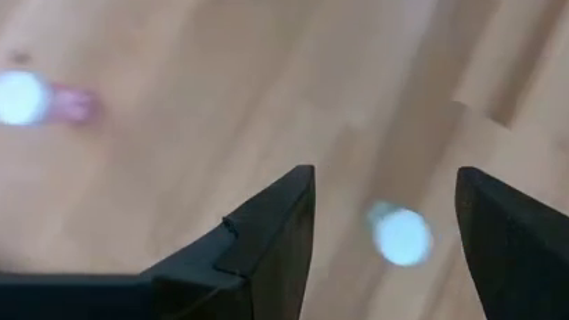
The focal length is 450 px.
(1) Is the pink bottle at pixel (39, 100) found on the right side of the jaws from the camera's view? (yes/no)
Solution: No
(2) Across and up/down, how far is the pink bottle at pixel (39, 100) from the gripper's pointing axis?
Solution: 18.9 cm left, 2.6 cm down
